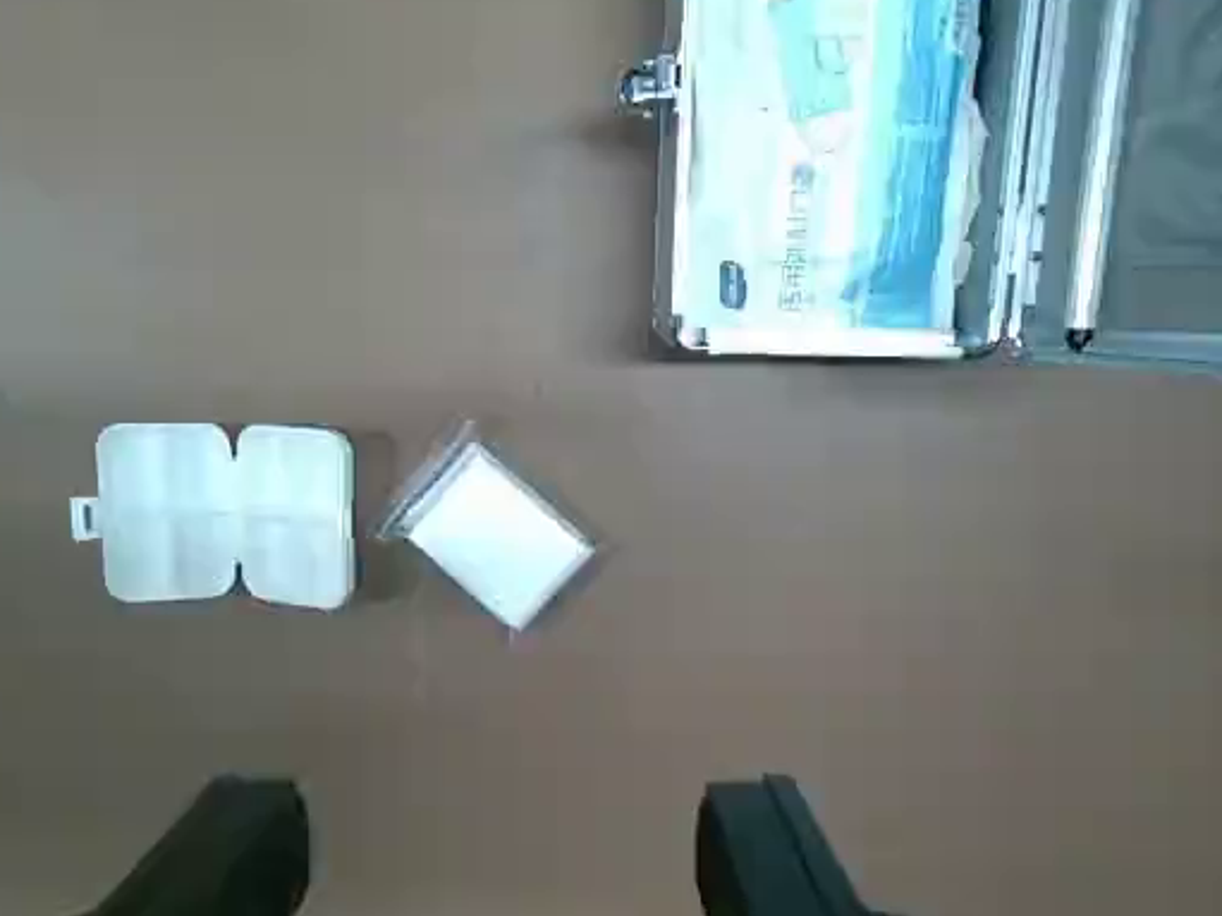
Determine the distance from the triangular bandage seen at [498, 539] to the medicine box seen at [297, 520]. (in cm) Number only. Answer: 12
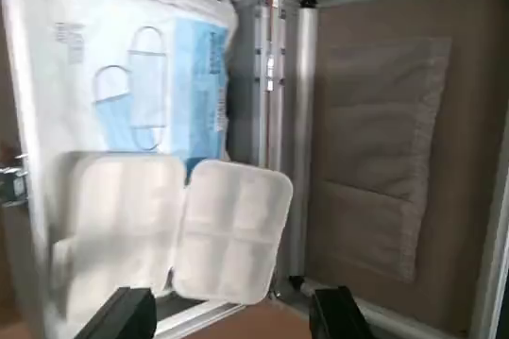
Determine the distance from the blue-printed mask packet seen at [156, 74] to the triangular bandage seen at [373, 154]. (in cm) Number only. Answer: 15
